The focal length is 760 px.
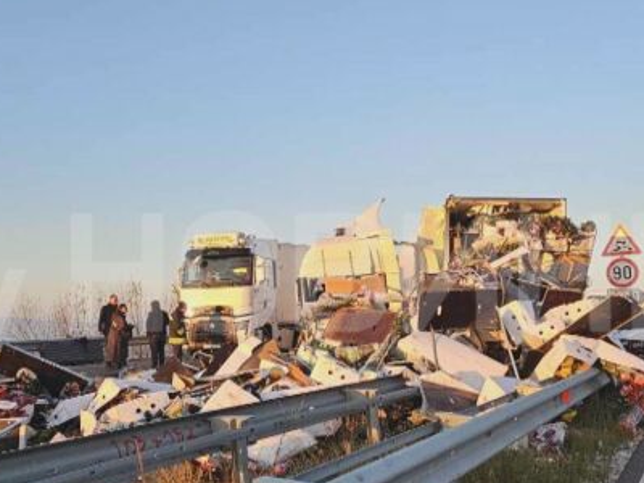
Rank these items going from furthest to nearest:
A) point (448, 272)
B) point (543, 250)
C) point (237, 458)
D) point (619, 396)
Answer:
point (543, 250)
point (448, 272)
point (619, 396)
point (237, 458)

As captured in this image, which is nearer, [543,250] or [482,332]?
[482,332]

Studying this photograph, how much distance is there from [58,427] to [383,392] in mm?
3164

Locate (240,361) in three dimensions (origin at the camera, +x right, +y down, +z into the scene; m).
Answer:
(-1.06, 1.58, 9.80)

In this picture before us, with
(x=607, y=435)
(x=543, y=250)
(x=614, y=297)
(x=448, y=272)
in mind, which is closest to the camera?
(x=607, y=435)

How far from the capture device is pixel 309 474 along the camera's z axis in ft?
13.3

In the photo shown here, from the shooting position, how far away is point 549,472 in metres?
5.24

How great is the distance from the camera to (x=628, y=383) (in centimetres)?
865

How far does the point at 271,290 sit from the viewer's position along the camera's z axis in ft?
65.3

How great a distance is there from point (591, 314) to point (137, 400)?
6.04 m

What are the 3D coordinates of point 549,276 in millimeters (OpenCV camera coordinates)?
(4852, 774, 16075)

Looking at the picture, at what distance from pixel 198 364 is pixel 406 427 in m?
8.84

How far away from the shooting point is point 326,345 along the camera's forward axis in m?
10.4

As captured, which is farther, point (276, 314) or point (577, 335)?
point (276, 314)

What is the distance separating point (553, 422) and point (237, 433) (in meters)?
4.15

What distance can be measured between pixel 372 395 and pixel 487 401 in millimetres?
1100

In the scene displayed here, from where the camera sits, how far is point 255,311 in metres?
18.5

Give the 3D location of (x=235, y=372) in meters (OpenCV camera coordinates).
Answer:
(-1.06, 1.63, 9.25)

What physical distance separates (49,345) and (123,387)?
11154 mm

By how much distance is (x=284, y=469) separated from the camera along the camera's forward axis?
5.41m

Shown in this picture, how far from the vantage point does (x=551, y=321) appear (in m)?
9.82

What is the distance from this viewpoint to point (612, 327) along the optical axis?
405 inches

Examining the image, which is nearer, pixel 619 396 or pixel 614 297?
pixel 619 396
